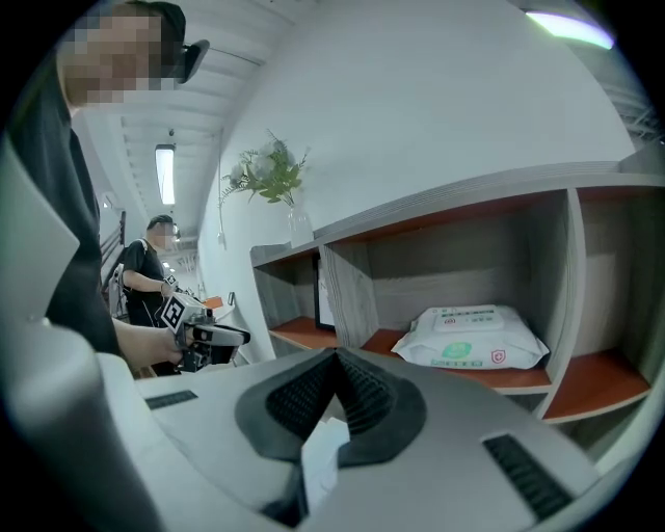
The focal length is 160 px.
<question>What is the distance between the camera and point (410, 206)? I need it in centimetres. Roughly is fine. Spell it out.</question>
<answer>twenty-six centimetres</answer>
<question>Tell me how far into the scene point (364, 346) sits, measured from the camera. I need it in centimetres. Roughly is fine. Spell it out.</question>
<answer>twenty-nine centimetres</answer>
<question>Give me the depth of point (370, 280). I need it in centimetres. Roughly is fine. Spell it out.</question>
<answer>thirty-four centimetres</answer>
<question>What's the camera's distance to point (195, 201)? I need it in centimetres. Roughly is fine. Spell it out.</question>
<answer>two hundred twenty-two centimetres</answer>
